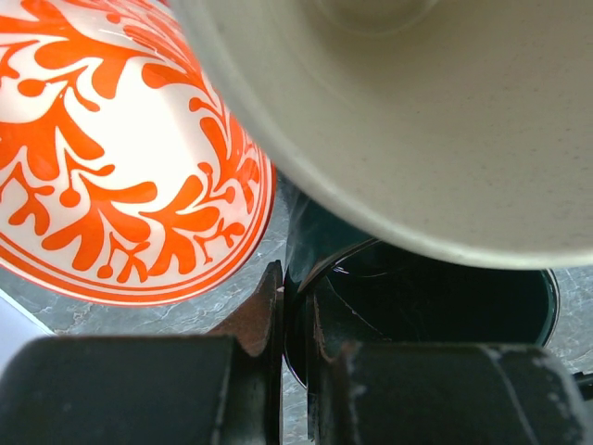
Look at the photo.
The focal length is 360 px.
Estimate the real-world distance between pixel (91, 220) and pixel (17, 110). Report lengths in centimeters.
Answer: roughly 4.8cm
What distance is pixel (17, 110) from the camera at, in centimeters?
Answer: roughly 13.3cm
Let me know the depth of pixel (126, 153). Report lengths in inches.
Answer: roughly 6.2in
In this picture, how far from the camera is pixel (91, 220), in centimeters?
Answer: roughly 15.6cm
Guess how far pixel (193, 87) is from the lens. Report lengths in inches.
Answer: roughly 5.4in
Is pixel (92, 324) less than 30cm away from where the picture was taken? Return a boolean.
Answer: true
